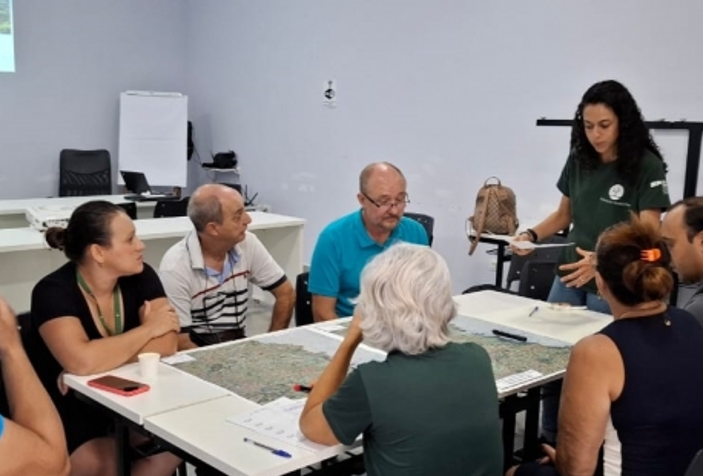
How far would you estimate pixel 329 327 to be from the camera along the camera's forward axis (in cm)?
285

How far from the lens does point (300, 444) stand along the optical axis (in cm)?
181

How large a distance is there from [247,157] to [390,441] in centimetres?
648

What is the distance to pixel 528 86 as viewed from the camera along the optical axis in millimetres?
5558

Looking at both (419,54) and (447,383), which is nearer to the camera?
(447,383)

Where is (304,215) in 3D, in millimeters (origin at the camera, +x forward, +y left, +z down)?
(7381, 433, -203)

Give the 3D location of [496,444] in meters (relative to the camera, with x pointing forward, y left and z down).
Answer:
(1.64, -0.30, 0.42)

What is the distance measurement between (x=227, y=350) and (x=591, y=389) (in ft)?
3.83

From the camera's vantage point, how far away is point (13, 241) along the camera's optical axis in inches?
177

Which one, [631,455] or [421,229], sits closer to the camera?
[631,455]

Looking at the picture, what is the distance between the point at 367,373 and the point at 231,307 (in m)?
1.49

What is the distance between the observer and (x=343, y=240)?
3152 mm

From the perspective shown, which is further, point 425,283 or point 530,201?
point 530,201

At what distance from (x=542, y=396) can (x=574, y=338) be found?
0.33 metres

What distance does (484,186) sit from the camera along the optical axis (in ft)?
18.0

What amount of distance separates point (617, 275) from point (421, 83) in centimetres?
447

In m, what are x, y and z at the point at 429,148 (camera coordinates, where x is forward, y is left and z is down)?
(6.22, -0.60, -0.69)

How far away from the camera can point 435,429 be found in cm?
157

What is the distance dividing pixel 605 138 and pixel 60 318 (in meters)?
2.16

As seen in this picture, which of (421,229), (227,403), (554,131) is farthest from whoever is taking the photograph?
(554,131)

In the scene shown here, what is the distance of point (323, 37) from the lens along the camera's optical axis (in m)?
6.95

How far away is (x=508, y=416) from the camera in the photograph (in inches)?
98.9

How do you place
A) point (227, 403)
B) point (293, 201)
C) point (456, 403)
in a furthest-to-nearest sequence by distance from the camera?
point (293, 201) > point (227, 403) > point (456, 403)
